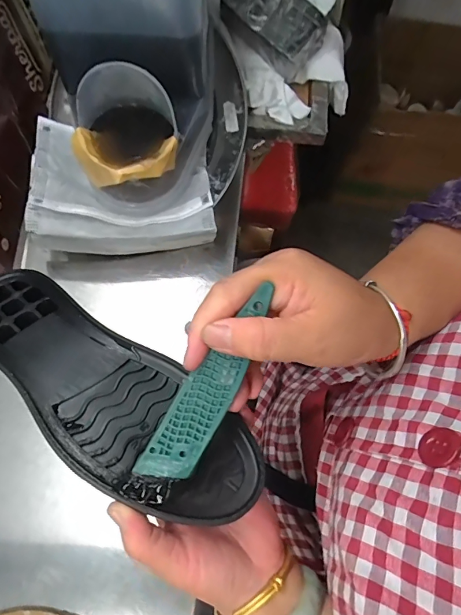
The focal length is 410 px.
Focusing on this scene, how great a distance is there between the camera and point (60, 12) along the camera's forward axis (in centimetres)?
33.3

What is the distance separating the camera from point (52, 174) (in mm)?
405

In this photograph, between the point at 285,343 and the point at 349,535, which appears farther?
the point at 349,535

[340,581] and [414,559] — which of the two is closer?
[414,559]

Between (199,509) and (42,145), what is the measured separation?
1.253ft

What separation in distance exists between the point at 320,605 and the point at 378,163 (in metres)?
1.133

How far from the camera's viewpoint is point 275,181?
0.730 metres

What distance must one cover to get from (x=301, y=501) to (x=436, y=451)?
200 mm

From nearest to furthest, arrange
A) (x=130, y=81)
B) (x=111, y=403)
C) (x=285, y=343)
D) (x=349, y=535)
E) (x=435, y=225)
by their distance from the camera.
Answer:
1. (x=285, y=343)
2. (x=349, y=535)
3. (x=111, y=403)
4. (x=435, y=225)
5. (x=130, y=81)

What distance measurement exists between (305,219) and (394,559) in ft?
3.961

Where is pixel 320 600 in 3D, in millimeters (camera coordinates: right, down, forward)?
(59, 192, 256)

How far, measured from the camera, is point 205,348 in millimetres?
208

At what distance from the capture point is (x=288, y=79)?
496mm

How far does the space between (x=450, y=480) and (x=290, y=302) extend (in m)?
0.126

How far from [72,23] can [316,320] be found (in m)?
0.320

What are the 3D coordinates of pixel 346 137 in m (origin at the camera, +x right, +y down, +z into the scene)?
(0.310, -0.452, 1.090)

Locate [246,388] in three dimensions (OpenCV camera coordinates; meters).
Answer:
(0.009, 0.046, 0.226)

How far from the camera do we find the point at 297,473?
1.283 ft

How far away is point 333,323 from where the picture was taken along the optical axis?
0.663 ft

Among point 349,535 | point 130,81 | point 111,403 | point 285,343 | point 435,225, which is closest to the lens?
point 285,343

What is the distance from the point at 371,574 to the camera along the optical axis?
0.682 feet

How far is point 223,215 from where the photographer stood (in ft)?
1.957
